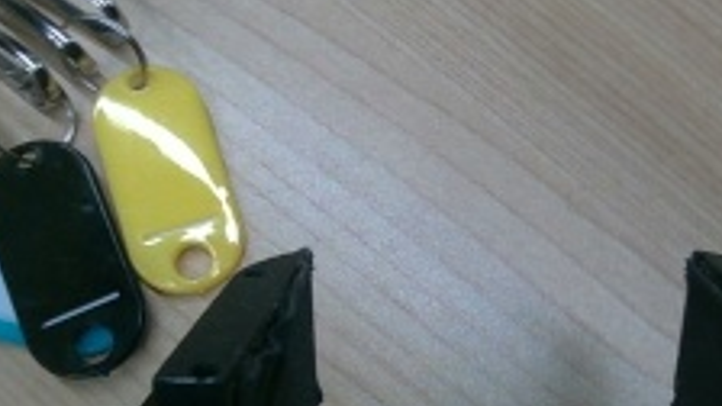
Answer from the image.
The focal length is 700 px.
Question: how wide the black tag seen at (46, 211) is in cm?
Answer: 2.1 cm

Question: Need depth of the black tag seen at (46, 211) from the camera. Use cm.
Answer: 13.0 cm

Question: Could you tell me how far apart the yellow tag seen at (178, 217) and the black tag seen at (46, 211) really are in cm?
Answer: 2.3 cm

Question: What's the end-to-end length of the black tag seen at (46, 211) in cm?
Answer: 4.7 cm

